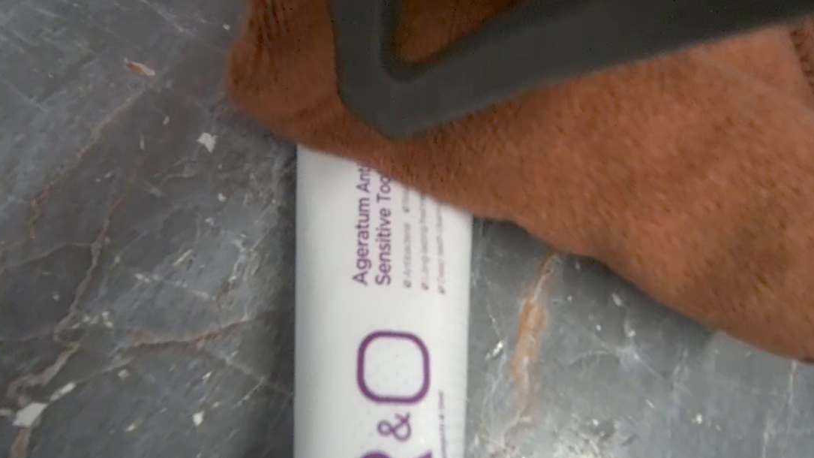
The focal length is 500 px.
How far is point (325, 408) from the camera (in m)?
0.082
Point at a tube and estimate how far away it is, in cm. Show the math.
Pixel: (383, 244)
Edge pixels: (295, 421), (464, 424)
Size in pixels = √((464 − 295)² + (424 − 421)²) = 169 px
Real size ≈ 2.8 cm
Distance = focal length × real size ÷ size in pixels = 500 × 2.8 ÷ 169 = 8.3 cm
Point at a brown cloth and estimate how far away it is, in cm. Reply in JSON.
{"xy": [698, 166], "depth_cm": 8.8}
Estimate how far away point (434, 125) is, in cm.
9.1
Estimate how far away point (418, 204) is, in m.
0.095
